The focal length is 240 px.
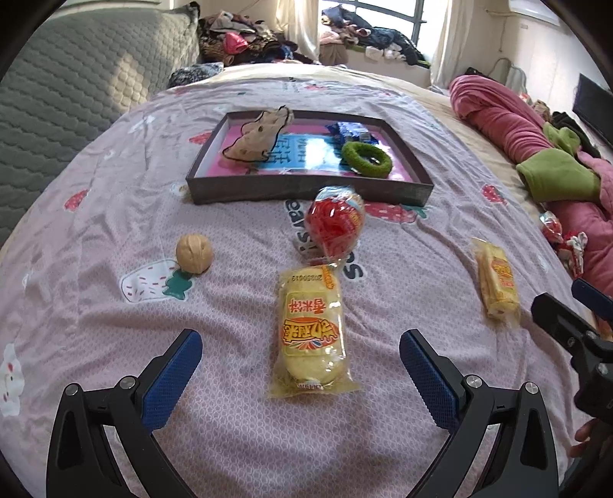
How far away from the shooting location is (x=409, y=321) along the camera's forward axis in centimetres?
16.9

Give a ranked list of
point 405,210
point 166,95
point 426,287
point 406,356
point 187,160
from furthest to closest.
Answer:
point 166,95
point 187,160
point 405,210
point 426,287
point 406,356

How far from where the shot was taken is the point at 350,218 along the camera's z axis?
183 millimetres

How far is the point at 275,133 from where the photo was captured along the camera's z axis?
0.865 feet

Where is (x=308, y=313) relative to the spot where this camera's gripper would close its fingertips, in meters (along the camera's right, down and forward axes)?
(0.004, -0.003, 0.014)

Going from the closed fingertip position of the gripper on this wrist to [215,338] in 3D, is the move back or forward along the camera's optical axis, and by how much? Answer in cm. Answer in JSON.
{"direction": "forward", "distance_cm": 2.5}

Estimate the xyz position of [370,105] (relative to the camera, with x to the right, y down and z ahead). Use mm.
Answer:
(171, -400, 490)

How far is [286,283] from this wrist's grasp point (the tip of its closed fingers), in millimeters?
40

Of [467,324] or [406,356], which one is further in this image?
[467,324]

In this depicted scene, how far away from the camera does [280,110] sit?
27.1 cm

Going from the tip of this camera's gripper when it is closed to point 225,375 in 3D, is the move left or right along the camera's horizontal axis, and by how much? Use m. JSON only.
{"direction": "left", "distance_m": 0.052}

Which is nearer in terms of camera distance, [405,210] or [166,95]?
[405,210]

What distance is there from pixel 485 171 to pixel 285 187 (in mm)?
450

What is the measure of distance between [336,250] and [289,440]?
14.4cm

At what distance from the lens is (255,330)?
0.531ft

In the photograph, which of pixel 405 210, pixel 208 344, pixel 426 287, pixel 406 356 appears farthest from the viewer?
pixel 405 210

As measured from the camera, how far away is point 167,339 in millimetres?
150

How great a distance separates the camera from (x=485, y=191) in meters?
0.316

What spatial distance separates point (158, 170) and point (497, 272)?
452 millimetres

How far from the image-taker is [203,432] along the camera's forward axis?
110 mm

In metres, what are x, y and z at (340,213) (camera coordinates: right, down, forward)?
(0.029, -0.038, 0.180)

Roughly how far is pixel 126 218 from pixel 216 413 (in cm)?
24.5

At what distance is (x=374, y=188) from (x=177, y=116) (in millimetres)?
494

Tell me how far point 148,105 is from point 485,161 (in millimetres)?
977

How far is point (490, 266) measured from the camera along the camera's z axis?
17.8 cm

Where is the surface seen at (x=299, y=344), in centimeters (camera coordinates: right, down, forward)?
(-0.2, 4.8, 13.3)

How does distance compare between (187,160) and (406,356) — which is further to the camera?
(187,160)
